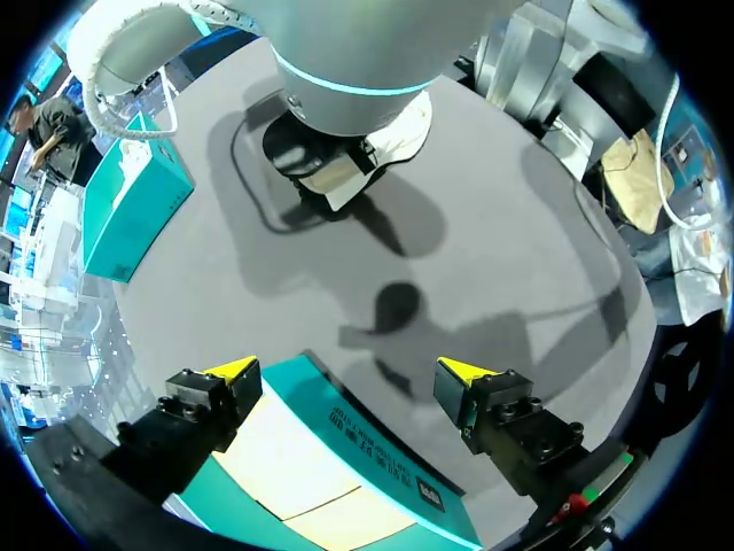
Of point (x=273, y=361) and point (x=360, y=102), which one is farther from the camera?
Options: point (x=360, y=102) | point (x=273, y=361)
point (x=273, y=361)
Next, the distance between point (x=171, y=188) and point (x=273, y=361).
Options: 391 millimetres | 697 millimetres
391 millimetres
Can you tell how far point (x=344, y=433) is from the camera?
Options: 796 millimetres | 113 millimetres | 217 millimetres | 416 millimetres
217 millimetres
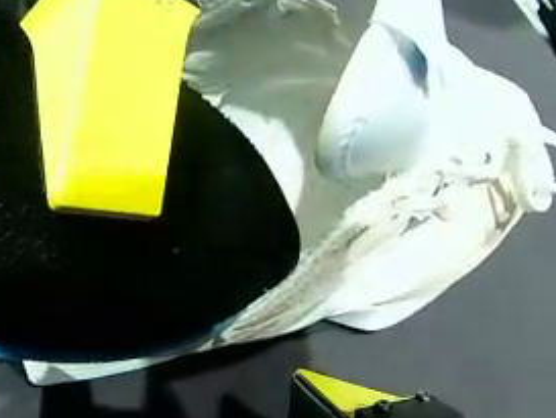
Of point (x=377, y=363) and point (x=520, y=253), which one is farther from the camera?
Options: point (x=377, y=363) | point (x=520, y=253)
point (x=520, y=253)
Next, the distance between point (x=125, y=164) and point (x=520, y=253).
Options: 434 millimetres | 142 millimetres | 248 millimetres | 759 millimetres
248 millimetres
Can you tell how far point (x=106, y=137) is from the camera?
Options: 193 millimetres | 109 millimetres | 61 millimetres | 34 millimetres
61 millimetres
